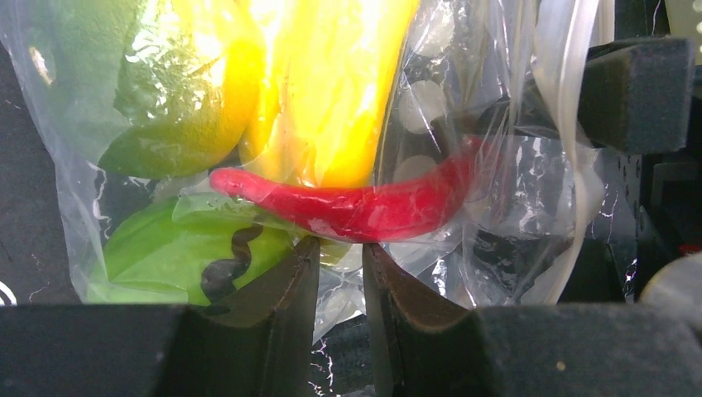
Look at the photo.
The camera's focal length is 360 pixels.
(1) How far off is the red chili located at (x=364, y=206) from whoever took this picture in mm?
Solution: about 121 mm
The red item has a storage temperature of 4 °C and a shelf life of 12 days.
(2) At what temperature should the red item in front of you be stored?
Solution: It should be stored at 4 °C.
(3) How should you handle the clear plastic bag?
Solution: Grip it gently and lift slowly so the thin plastic doesn't tear or spill what is inside.
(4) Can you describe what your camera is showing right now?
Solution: Dark gripper fingers reach in from the bottom toward a clear plastic bag on a dark surface with white vein-like lines, with a curved red chili-like item and yellow and green produce-like items in view.
